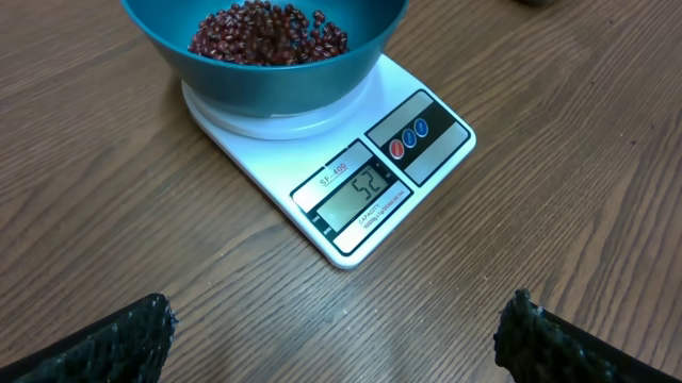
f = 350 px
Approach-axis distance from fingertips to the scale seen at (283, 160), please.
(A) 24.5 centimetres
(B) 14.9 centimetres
(B) 14.9 centimetres
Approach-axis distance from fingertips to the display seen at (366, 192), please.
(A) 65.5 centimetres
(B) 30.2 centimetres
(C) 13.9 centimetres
(C) 13.9 centimetres
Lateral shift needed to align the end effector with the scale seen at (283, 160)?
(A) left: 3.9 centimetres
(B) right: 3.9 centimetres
(A) left: 3.9 centimetres
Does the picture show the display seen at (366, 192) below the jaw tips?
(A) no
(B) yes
(A) no
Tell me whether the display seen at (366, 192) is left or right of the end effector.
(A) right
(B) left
(A) right
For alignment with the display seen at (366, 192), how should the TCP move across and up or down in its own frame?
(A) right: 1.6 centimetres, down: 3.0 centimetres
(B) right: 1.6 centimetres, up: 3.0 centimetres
(A) right: 1.6 centimetres, down: 3.0 centimetres
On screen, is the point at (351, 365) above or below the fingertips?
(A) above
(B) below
(B) below
